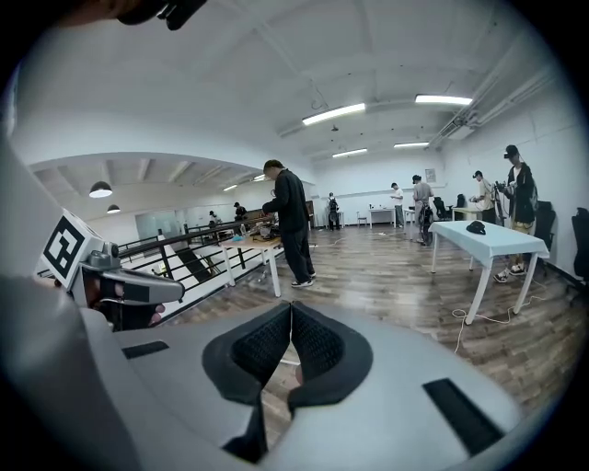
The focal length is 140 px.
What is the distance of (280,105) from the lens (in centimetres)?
261.1

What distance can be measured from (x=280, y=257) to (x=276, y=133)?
12.534 ft

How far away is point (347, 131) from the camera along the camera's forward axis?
160.85 inches

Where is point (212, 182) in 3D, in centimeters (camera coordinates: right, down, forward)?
(-397.7, -247.4, 611.4)

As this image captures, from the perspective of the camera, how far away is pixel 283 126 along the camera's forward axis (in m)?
3.562

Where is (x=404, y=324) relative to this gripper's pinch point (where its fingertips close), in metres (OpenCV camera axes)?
(1.053, 0.806, 0.831)

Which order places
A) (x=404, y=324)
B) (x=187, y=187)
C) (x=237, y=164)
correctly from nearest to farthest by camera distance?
(x=404, y=324) < (x=237, y=164) < (x=187, y=187)

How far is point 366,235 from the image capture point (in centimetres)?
457.6

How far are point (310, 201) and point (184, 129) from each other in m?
6.212

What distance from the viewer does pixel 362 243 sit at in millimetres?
3698

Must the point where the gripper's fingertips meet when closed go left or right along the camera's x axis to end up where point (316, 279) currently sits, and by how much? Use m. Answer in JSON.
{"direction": "right", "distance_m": 0.389}

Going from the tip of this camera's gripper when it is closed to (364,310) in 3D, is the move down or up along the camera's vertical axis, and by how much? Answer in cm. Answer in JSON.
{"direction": "down", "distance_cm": 78.5}

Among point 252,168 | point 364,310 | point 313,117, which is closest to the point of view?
point 364,310

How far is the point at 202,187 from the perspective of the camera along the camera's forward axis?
230.43 inches

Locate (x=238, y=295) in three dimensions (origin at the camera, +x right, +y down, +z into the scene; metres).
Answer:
(-0.782, 0.931, 1.852)

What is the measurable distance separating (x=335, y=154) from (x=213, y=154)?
4.486 meters

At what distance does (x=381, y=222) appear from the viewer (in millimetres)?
5884

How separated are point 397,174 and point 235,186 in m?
7.391

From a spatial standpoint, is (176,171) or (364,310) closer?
(364,310)

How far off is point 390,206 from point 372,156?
241.5 cm

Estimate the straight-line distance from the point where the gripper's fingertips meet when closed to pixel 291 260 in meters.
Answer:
1.782

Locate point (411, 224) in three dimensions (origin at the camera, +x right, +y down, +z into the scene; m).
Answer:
(3.483, -0.243, 3.299)

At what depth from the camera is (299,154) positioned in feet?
17.512

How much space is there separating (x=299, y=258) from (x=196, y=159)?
2.333m

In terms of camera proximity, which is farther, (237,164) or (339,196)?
(339,196)

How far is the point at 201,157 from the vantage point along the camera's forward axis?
6.309 feet

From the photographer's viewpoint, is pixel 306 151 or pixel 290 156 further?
pixel 306 151
